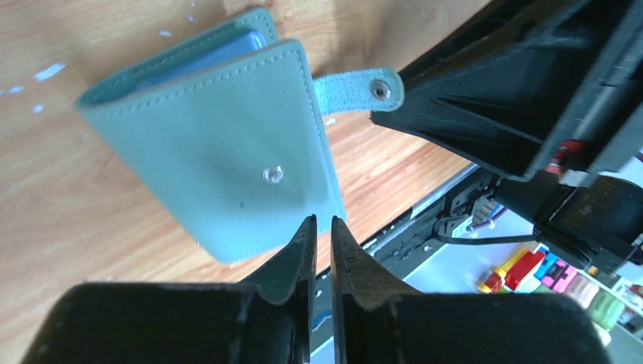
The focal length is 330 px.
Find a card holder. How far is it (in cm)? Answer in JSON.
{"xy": [217, 136], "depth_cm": 11.8}
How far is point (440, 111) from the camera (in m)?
0.149
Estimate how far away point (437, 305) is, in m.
0.033
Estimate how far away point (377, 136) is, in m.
0.223
